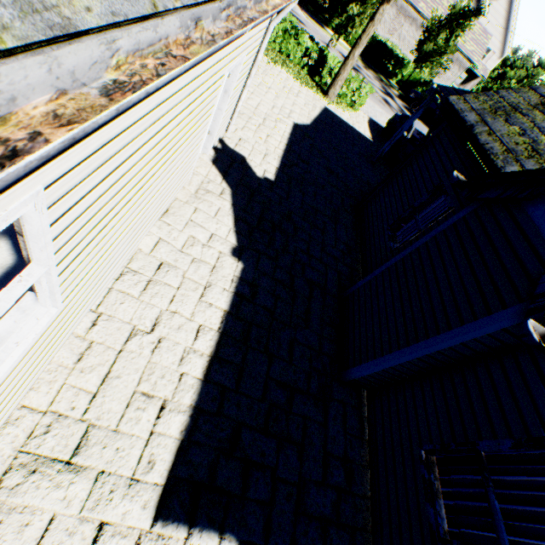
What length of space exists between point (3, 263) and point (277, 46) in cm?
1544

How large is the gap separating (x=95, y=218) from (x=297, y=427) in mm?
3878

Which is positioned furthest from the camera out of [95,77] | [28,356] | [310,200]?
[310,200]

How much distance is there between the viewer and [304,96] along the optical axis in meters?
12.3

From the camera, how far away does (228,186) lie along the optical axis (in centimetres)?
640

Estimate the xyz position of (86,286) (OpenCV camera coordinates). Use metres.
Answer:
(-2.08, 0.16, 3.05)

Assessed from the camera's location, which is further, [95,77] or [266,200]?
[266,200]

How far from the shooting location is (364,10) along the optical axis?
13.9 meters

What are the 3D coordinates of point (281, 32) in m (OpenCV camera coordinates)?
(0.44, -11.67, 13.27)

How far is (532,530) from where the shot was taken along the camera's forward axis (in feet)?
9.21

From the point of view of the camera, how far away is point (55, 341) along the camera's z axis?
2.97 m

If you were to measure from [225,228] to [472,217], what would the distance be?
4.27 meters

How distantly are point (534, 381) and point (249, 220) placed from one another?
521cm

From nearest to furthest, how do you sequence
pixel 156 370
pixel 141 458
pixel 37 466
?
pixel 37 466, pixel 141 458, pixel 156 370

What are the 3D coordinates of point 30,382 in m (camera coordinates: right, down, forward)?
(-2.54, 1.16, 2.86)

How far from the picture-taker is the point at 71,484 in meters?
2.74

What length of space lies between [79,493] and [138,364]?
1323 mm

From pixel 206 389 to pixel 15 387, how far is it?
2030 mm

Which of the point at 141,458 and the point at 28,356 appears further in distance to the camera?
the point at 141,458

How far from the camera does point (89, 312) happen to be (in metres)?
3.62

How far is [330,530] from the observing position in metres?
3.66

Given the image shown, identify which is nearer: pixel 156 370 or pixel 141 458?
pixel 141 458

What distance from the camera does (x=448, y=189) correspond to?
18.8ft
